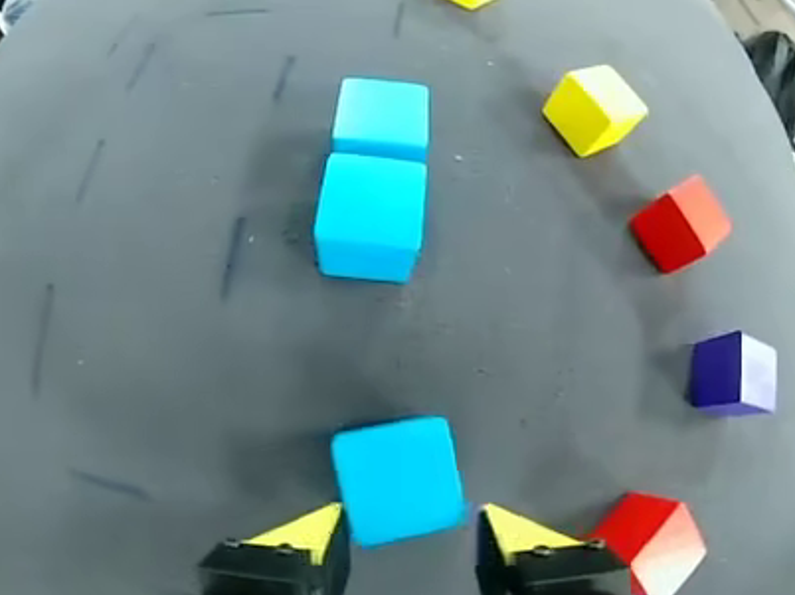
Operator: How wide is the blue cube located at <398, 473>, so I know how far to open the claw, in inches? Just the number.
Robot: 1.2
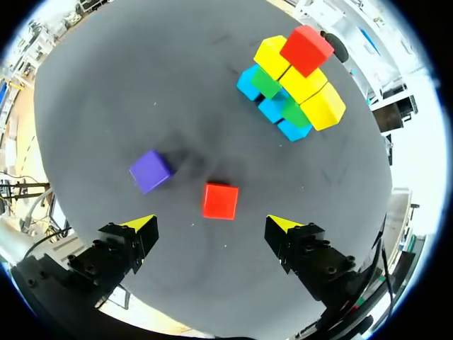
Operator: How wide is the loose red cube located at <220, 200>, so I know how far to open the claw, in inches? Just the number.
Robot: 1.2
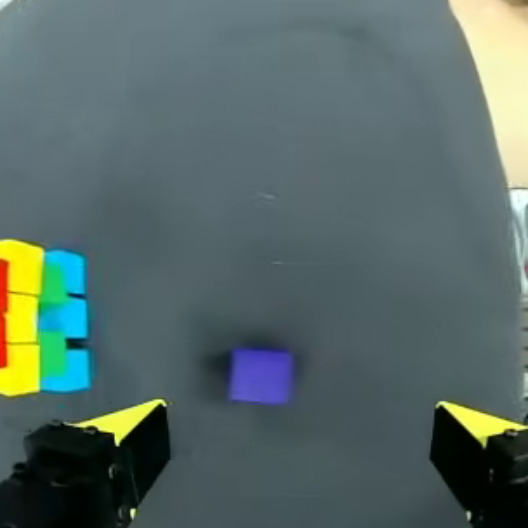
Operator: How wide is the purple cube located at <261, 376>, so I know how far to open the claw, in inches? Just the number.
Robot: 1.4
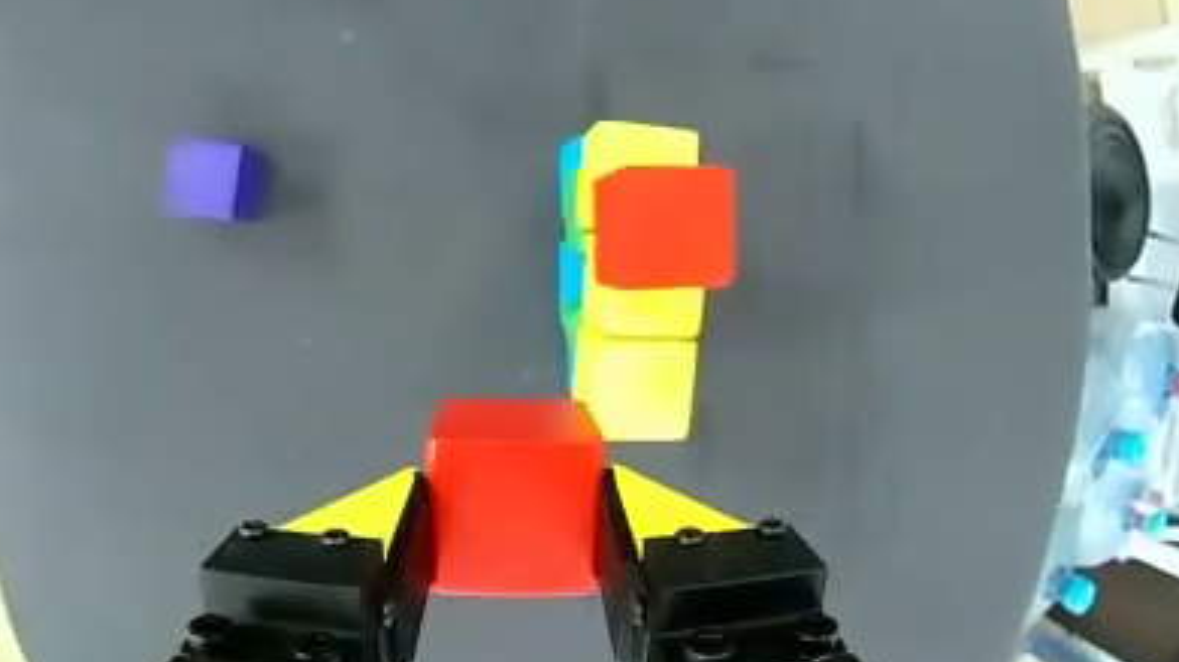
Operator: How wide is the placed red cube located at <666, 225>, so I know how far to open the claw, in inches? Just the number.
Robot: 1.4
